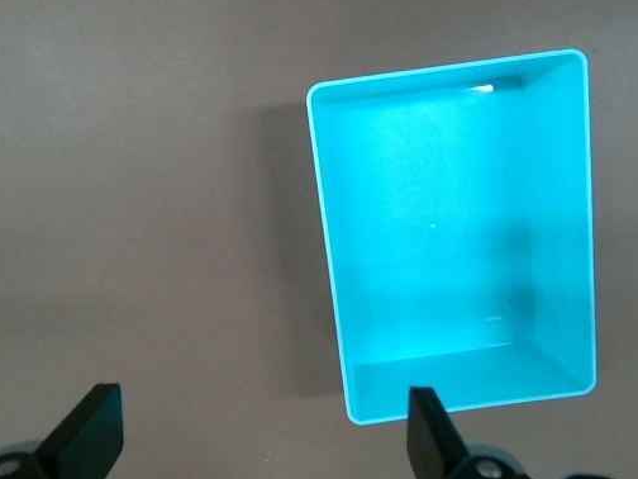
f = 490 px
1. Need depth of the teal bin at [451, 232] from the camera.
About 0.534 meters.
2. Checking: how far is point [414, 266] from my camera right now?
About 0.540 meters.
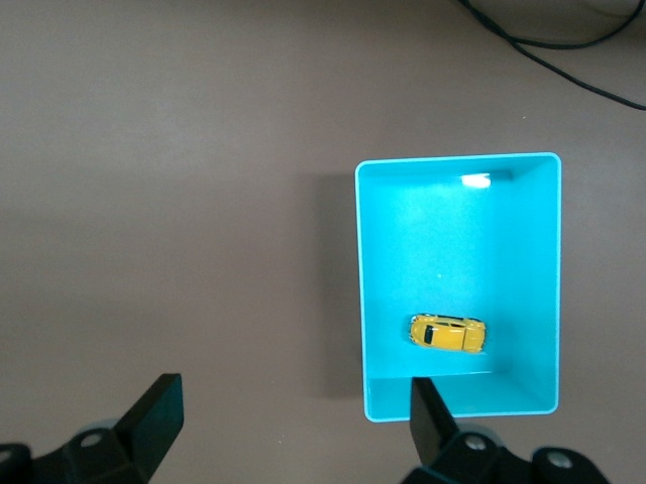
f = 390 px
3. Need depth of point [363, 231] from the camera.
About 0.551 meters.
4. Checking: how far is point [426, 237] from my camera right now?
About 0.551 meters.
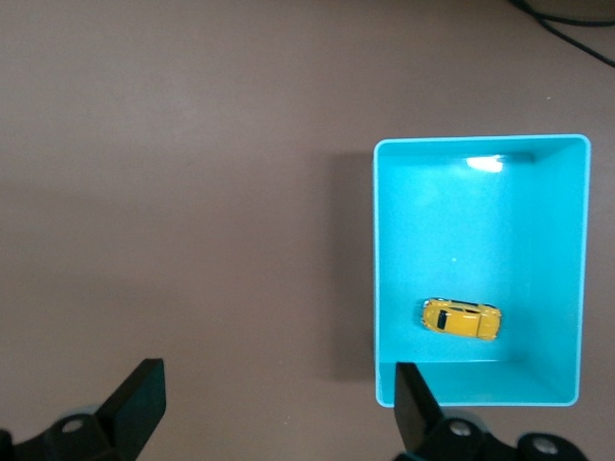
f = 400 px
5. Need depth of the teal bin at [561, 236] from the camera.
About 0.449 meters.
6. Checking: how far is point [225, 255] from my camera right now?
About 0.564 meters.
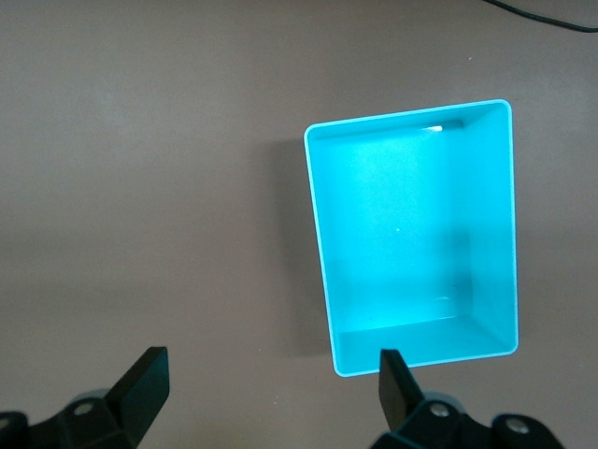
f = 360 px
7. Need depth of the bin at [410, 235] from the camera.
About 0.528 meters.
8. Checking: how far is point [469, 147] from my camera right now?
About 0.484 meters.
